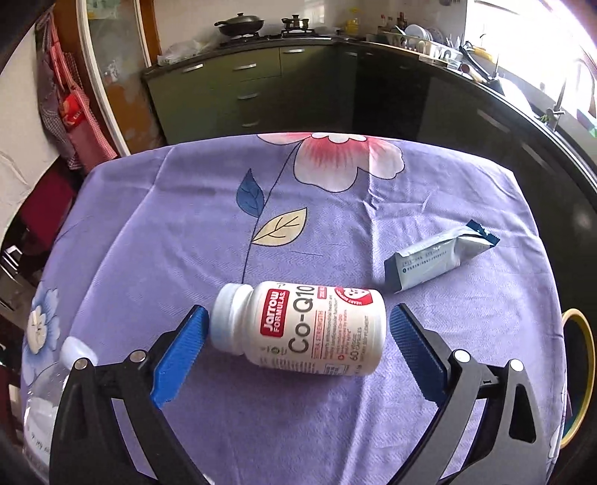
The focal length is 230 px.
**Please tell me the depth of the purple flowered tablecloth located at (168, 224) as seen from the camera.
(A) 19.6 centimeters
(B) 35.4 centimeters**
A

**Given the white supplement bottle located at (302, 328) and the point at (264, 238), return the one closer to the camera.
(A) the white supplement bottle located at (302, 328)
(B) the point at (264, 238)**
A

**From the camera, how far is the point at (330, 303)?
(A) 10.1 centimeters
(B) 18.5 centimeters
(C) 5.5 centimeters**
A

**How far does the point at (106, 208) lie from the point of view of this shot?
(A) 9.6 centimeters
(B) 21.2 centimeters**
B

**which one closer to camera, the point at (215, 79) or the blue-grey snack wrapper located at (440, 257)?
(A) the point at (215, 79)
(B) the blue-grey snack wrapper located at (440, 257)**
B

